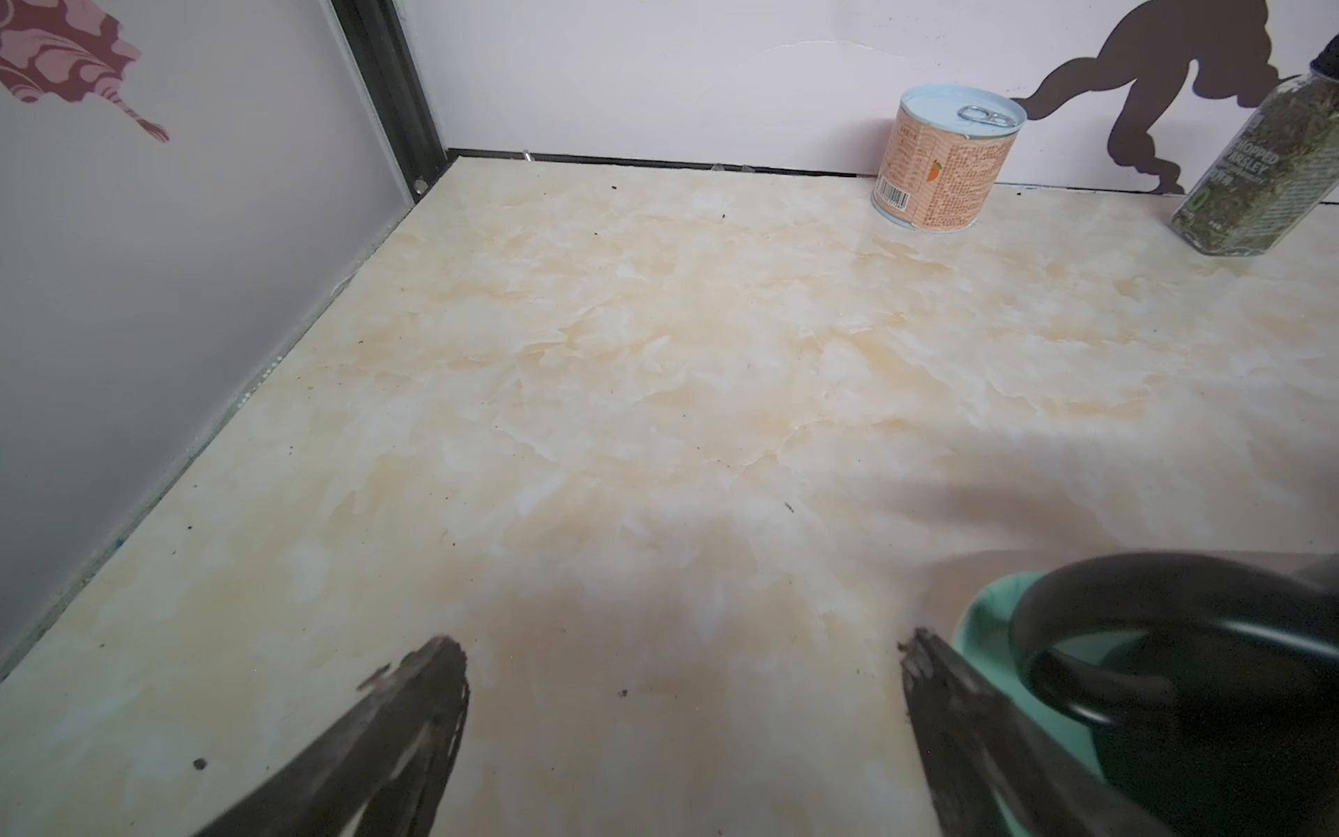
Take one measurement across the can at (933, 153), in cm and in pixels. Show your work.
Physical span ≈ 7.0 cm
Edges: (889, 140), (997, 174)
Apparent span = √((997 - 889)² + (174 - 140)²) = 113 px
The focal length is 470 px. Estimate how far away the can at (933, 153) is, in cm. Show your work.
Depth = focal length × physical span / apparent span = 470 × 7.0 / 113 = 29.1 cm
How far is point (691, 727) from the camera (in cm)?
14.5
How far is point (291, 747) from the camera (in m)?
0.142
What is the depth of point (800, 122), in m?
0.389
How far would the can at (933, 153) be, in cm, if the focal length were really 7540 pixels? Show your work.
Depth = focal length × physical span / apparent span = 7540 × 7.0 / 113 = 467.1 cm
